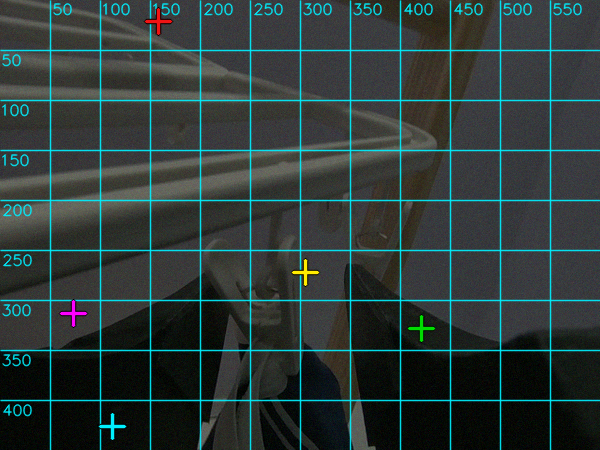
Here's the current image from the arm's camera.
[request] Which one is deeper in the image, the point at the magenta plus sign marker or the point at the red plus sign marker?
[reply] the point at the magenta plus sign marker
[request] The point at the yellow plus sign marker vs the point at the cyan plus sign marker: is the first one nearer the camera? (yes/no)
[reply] no
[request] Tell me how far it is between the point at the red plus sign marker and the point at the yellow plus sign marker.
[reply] 0.408 meters
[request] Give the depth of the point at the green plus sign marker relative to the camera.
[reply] 0.081 meters
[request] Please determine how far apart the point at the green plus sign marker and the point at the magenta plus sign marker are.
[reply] 0.548 meters
